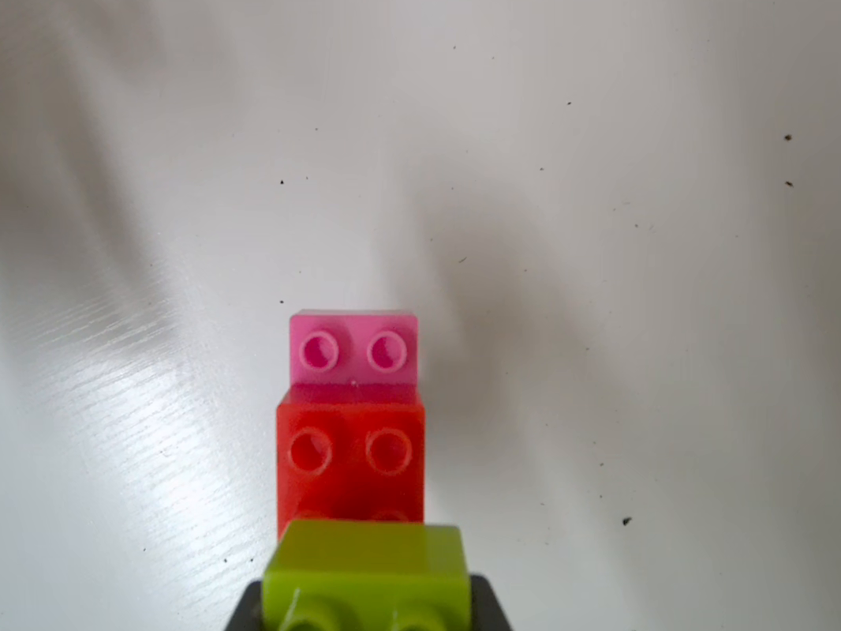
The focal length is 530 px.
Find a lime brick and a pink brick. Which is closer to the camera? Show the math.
Lime brick: pixel (364, 585), depth ≈ 7.8 cm
Pink brick: pixel (348, 348), depth ≈ 11.5 cm
Comparison: 7.8 < 11.5
Answer: lime brick
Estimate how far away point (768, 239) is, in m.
0.223
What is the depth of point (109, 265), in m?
0.223
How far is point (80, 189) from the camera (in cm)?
22.1
